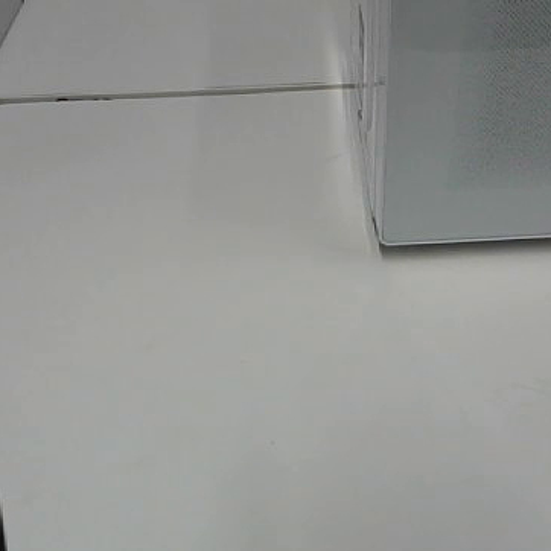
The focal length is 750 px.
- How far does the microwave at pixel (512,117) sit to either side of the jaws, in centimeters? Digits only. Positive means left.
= -12.2
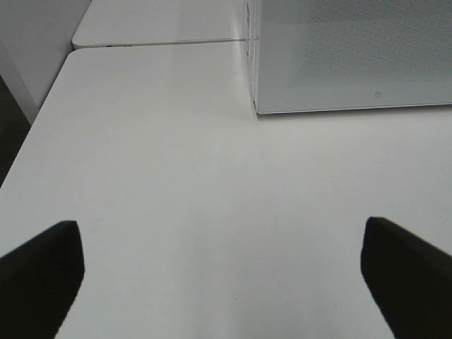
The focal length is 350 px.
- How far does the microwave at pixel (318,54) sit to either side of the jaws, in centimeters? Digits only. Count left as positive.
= -12.2
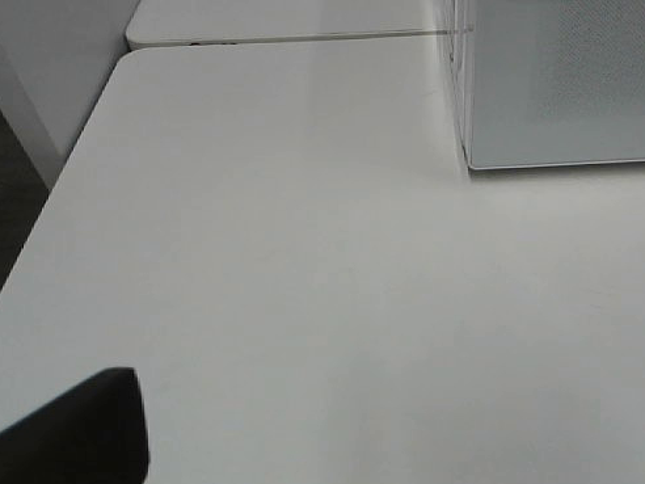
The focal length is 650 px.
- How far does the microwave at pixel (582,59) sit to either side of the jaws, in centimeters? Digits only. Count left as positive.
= -12.6
